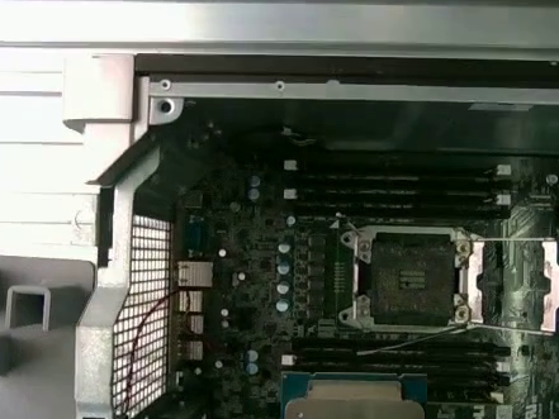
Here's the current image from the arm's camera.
### depth of the green circuit board near (251, 279)
Measure in inches. Use a full sentence.
Seen from the camera, the green circuit board near (251, 279) lies at a depth of 14 inches.

### What's the camera depth reading for the point at (76, 234), in inches? Use a full sentence.
The point at (76, 234) sits 9 inches from the camera.

### How far back from the lens is the point at (233, 323), in inches? Use a full sentence.
The camera's distance to the point at (233, 323) comes out to 14 inches.

